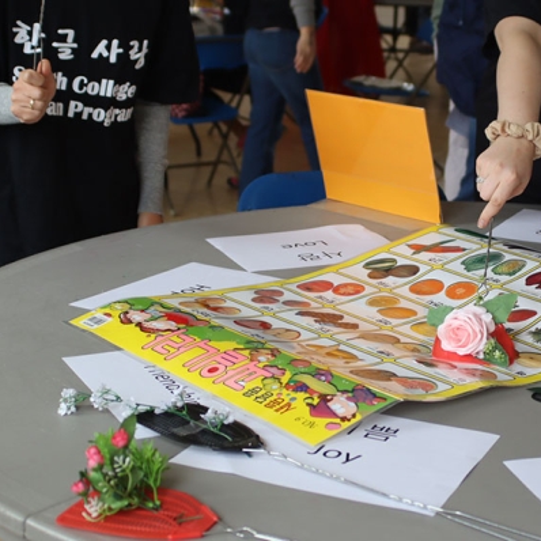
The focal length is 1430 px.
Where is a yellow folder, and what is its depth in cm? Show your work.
Pixel: (375, 155)
Opposite edges: (307, 91), (441, 215)
Size in pixels = √((441 - 307)² + (215 - 91)²) = 183 px
Actual size ≈ 30.5 cm
Distance = focal length · actual size / size in pixels = 1430 · 30.5 / 183 = 238.3 cm
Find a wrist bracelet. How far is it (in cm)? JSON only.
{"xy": [519, 133], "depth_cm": 201.2}
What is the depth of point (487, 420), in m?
1.72
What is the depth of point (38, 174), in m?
2.38
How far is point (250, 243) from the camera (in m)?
2.25
